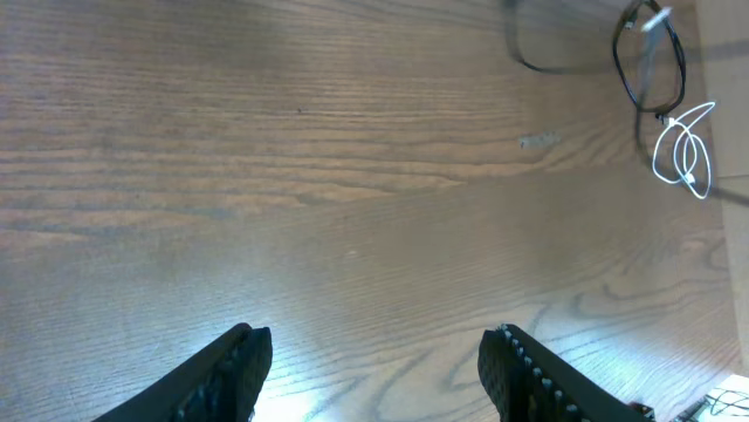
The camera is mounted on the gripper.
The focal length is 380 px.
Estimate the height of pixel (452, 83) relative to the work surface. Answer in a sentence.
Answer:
Its height is 0.0 cm.
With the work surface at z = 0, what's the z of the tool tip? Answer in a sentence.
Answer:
The tips are 27.5 cm up.
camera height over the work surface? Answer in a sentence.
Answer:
It's 36.2 cm up.
